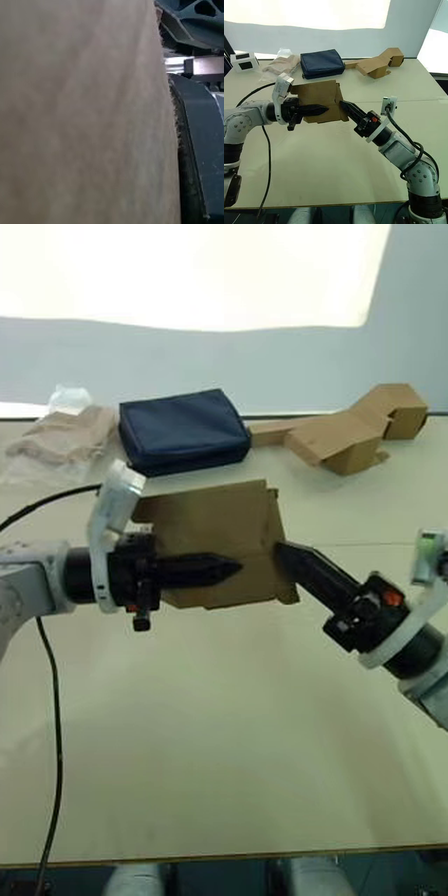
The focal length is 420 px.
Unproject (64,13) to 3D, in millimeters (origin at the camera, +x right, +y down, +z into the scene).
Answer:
(-6, -12, 50)

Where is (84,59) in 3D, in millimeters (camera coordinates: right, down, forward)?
(-4, -7, 53)

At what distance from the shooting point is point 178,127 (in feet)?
0.24

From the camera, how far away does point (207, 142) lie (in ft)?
0.23

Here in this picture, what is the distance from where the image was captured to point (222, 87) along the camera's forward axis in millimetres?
193

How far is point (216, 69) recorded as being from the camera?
18.4cm

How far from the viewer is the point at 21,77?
45 mm

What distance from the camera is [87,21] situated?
5.4cm

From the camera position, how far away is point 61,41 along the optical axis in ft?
0.16

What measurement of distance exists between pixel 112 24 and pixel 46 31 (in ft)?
0.04

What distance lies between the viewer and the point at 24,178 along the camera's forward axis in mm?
45

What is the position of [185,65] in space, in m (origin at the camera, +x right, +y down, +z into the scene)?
(0.036, -0.023, 0.202)

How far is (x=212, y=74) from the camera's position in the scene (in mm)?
199

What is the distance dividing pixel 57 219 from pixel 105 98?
0.02m
